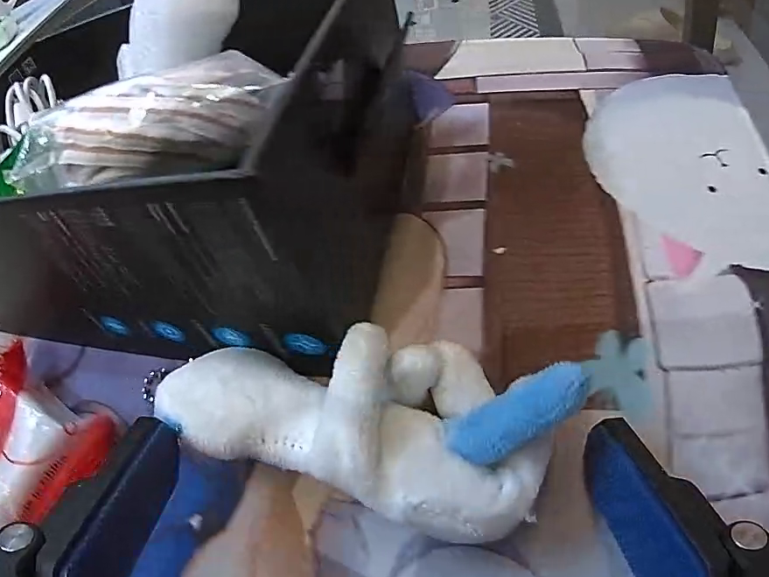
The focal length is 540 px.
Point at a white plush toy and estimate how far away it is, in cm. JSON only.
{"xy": [461, 474], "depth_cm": 10.1}
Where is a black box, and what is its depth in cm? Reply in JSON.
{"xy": [262, 253], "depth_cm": 10.4}
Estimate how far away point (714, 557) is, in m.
0.061
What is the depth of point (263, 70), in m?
0.104
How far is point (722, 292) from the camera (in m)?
0.136
